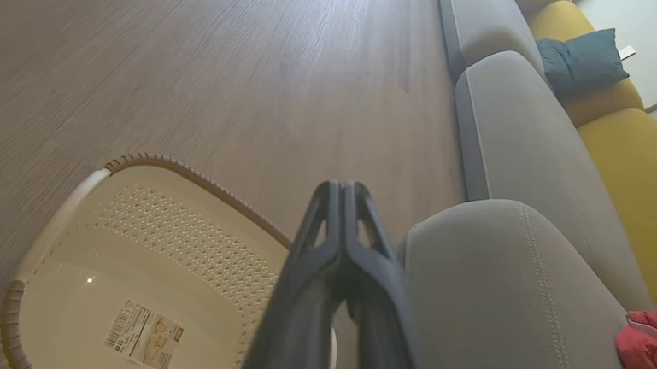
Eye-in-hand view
I'm trying to tell which is farther from the camera, the point at (184, 145) or the grey seat at (519, 342).
the point at (184, 145)
Compute the depth of the point at (214, 241) in camera coordinates.
52.3 centimeters
Of the two, the point at (579, 229) and the point at (572, 32), which one is farther back?
the point at (572, 32)
the depth at the point at (14, 83)?
50.5 centimeters
Does the point at (308, 178) lie beyond 50 centimeters of the camera? Answer yes or no.
yes
Camera-to-point at (532, 114) range?
129.5 centimeters
